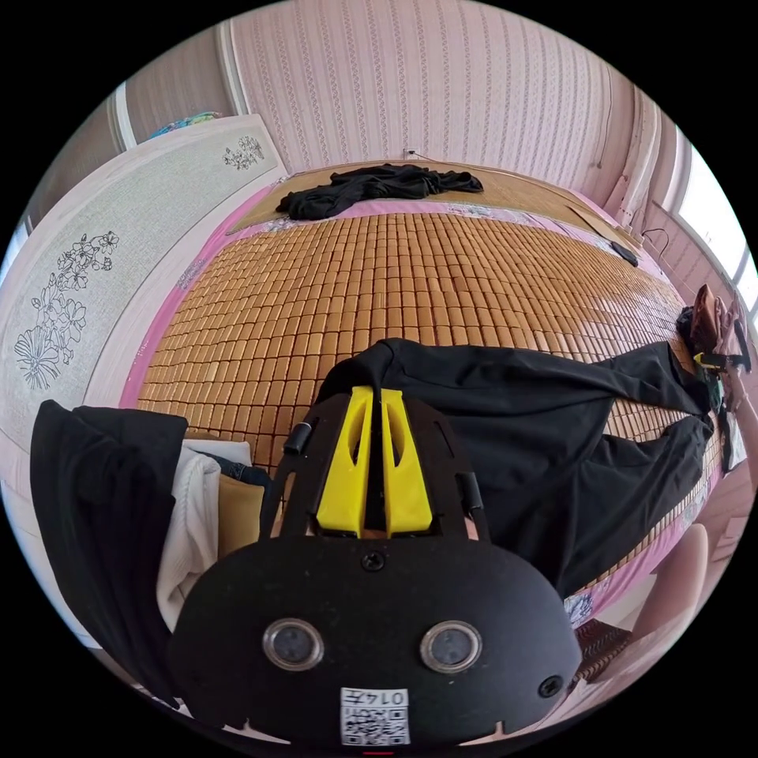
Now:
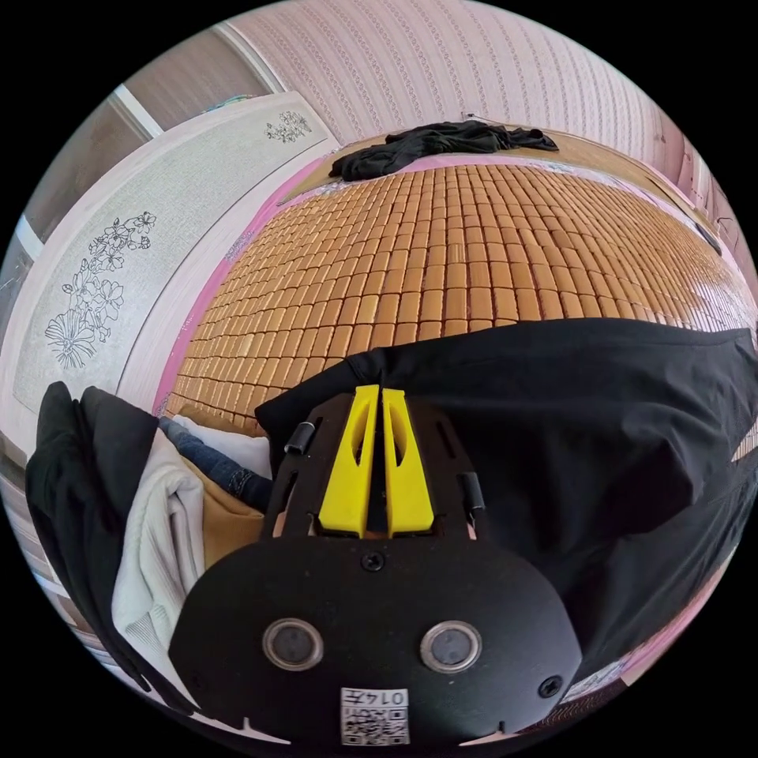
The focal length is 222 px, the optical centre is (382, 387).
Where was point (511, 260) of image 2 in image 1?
[418, 305]
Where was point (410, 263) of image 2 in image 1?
[345, 308]
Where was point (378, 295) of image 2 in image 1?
[322, 333]
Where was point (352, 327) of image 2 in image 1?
[304, 357]
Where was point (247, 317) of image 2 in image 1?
[209, 347]
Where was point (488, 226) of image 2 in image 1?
[405, 276]
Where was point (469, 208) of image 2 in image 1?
[393, 259]
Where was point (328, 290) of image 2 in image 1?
[282, 327]
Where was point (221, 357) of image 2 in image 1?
[187, 382]
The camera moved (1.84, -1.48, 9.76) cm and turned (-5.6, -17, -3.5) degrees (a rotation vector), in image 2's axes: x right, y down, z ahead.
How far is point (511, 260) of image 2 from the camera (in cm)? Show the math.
In image 1: (418, 305)
Lens distortion: too large to triangulate
Estimated depth ≈ 21.4 cm
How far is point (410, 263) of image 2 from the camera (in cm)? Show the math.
In image 1: (345, 308)
Lens distortion: too large to triangulate
Estimated depth ≈ 26.0 cm
